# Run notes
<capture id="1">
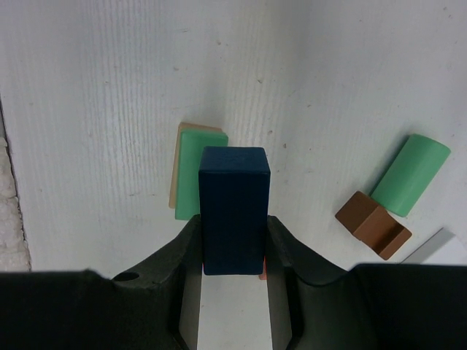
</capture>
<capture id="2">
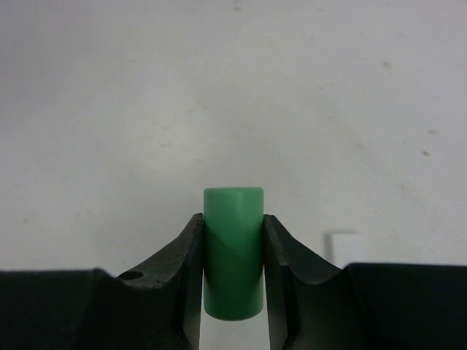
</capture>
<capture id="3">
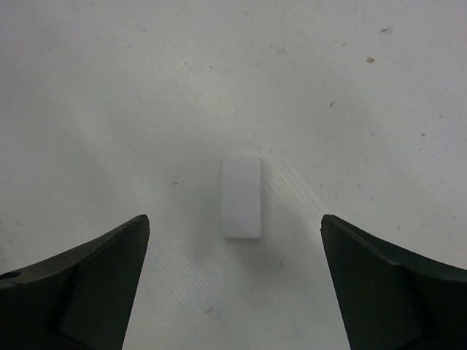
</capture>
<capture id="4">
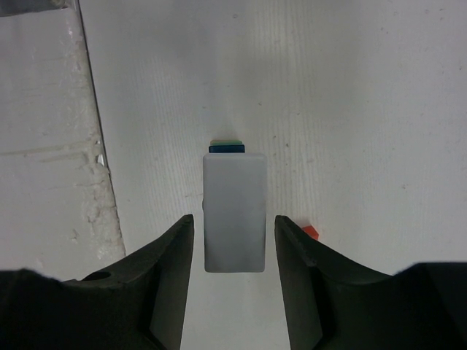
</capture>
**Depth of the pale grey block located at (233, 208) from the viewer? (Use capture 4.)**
0.133 m

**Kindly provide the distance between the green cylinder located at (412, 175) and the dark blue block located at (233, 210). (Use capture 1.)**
0.153 m

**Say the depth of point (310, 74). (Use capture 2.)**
0.314 m

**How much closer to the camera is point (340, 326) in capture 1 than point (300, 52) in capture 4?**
0.230 m

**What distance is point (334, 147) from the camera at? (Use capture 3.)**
0.221 m

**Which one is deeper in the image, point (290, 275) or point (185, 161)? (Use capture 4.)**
point (185, 161)

